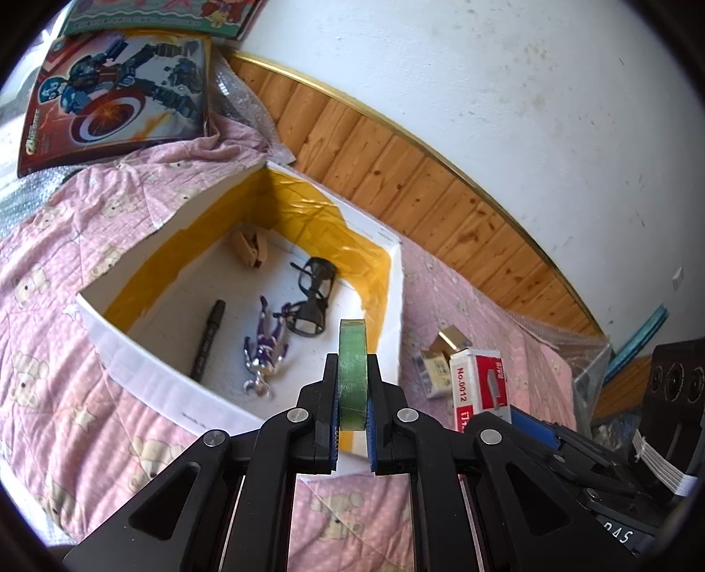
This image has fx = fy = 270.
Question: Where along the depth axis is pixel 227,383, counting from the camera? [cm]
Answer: 23.9 cm

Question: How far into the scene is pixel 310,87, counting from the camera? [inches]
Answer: 20.3 in

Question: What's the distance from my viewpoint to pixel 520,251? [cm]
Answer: 65.5 cm

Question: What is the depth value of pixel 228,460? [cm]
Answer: 6.2 cm

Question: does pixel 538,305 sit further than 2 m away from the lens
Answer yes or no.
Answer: No

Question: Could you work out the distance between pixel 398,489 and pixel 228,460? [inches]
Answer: 10.7 in

